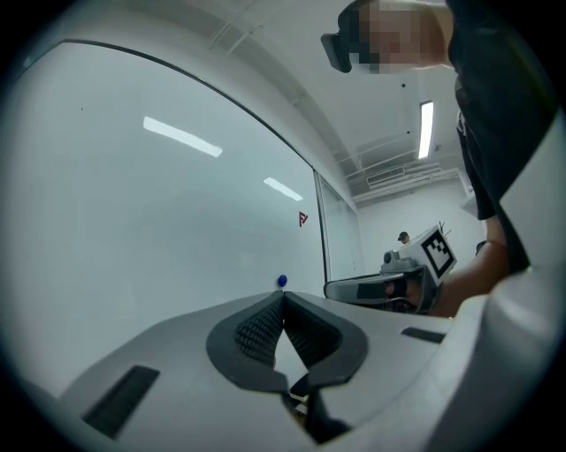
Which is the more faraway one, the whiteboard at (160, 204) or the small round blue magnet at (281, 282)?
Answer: the small round blue magnet
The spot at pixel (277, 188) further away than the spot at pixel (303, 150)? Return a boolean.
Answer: false
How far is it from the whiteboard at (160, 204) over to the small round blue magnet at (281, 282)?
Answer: 29.7 cm
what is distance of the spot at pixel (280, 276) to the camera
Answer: 32.2 cm
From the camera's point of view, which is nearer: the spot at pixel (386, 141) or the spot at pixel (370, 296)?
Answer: the spot at pixel (370, 296)
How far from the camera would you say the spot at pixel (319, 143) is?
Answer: 217.5 cm
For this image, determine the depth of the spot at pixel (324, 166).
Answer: 201.7 cm
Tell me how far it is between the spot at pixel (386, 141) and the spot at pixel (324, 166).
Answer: 171.3 cm
